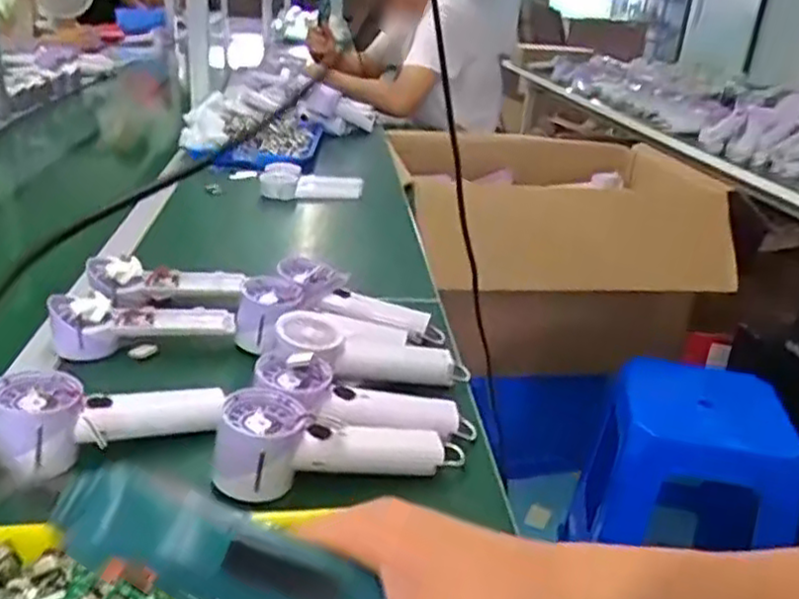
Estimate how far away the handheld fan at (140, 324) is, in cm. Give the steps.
Edge pixels: (50, 329), (235, 323)
Physical size ≈ 18.8 cm
Apparent size = √((235 - 50)² + (329 - 323)²) = 185 px
Focal length ≈ 720 px
Depth = focal length · physical size / apparent size = 720 · 18.8 / 185 = 73.2 cm
